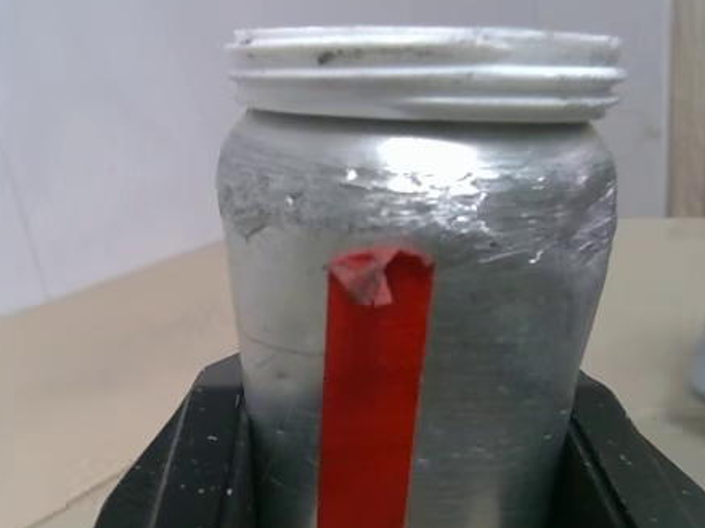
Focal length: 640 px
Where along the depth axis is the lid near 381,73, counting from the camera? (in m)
Maybe 0.056 m.
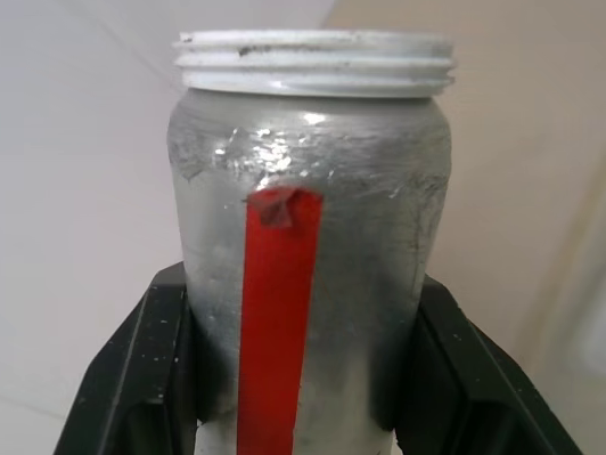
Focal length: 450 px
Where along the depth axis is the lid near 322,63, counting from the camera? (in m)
Maybe 0.056 m.
